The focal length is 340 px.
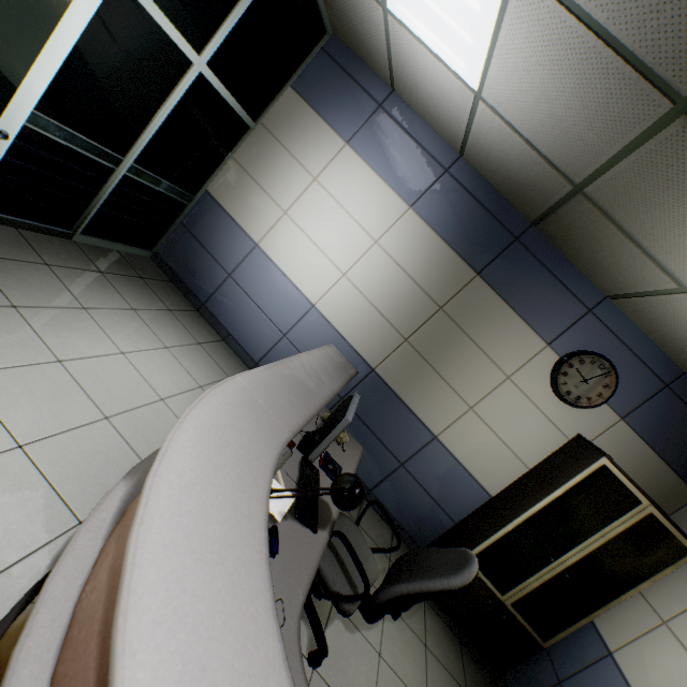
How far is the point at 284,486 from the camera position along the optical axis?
179 cm

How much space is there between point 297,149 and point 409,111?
126cm

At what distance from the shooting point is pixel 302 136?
3.83 meters

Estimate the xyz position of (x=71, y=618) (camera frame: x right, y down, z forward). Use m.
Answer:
(-0.66, 0.67, 0.83)

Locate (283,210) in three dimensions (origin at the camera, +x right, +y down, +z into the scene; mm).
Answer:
(-684, -1521, 3941)

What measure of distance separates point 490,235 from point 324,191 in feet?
6.02

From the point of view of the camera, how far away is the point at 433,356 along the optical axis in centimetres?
373

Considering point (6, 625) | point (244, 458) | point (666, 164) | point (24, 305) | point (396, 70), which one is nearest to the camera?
point (244, 458)

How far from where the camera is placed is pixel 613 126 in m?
1.83

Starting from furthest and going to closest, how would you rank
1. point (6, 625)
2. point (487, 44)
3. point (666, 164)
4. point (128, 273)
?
point (128, 273)
point (487, 44)
point (666, 164)
point (6, 625)

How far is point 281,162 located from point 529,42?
2.71 m

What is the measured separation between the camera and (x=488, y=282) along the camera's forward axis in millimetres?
3553

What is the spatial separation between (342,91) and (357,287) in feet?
6.87

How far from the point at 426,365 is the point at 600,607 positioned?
8.59 feet

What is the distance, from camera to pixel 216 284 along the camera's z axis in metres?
4.19

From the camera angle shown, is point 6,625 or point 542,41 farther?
point 542,41

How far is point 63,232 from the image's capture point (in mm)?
3221

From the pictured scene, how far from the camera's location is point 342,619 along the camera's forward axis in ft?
8.15

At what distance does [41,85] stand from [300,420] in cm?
219

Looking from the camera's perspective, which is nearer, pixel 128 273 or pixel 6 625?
pixel 6 625

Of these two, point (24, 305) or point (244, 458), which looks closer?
point (244, 458)

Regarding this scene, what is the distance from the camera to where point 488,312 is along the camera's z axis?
3.58 meters

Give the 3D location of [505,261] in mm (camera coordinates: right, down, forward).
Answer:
(1649, -838, 3506)
